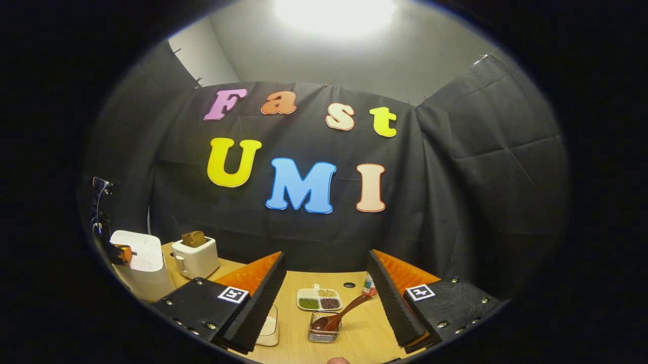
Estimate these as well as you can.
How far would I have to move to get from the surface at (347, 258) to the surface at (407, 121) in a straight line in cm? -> 116.5 centimetres
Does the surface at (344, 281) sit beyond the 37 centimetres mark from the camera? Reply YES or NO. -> YES
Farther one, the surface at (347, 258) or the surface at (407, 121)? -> The surface at (407, 121)
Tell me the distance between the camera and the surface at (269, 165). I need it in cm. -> 81.1 centimetres
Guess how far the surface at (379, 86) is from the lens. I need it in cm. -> 179.1 centimetres
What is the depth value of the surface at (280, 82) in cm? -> 97.7 centimetres
